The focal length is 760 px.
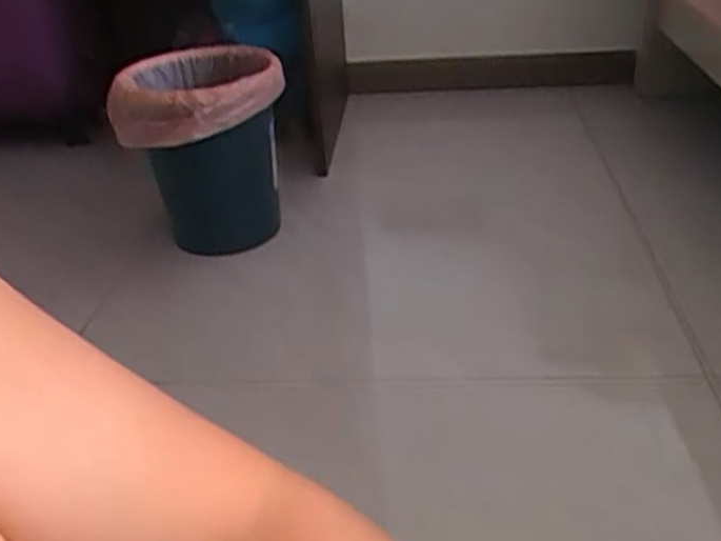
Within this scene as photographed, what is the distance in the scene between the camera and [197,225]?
125.3cm

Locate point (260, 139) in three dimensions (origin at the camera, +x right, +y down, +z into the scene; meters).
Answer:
(-0.151, -0.199, 1.166)

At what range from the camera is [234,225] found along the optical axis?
119.4cm

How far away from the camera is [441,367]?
952 mm

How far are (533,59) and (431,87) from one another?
0.910ft

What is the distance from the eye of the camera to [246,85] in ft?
3.671

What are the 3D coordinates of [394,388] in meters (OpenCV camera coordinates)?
(0.043, 0.150, 0.965)

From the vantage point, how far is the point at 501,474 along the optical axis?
97.1cm

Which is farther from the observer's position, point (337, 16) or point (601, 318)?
point (337, 16)

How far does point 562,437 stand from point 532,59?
977 mm

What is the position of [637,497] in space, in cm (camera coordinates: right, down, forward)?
(31.7, 26.0, 86.4)

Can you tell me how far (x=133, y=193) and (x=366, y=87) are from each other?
1.986ft

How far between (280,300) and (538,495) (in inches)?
19.58

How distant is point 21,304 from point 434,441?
0.763m

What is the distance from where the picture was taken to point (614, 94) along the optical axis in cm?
165.2

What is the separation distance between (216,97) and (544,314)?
25.12 inches

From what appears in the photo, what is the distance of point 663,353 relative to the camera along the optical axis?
118.7cm

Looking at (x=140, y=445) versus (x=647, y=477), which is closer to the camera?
(x=140, y=445)

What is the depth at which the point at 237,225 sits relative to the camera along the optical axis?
119.3 centimetres

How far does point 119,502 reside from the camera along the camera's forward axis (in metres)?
0.320

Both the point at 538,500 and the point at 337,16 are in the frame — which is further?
the point at 337,16

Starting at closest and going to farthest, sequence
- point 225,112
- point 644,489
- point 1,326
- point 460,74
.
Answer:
point 1,326
point 644,489
point 225,112
point 460,74

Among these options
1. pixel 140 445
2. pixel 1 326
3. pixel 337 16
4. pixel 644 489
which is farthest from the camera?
pixel 337 16
